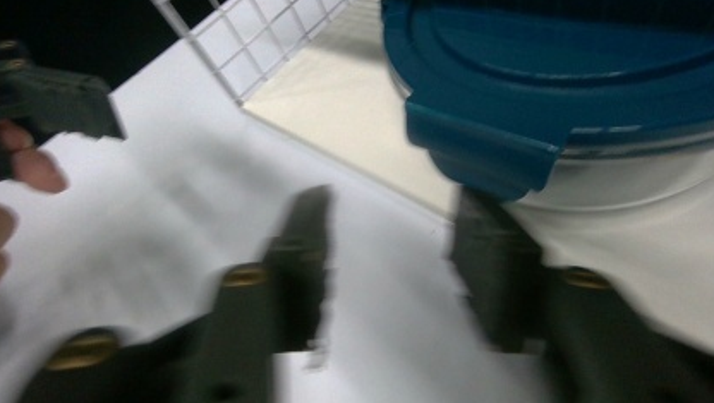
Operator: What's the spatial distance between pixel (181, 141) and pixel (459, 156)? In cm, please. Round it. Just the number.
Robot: 27
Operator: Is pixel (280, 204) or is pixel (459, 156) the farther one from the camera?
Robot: pixel (280, 204)
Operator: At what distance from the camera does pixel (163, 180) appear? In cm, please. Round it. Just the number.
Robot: 28
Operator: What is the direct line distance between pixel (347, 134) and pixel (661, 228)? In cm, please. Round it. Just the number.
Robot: 16
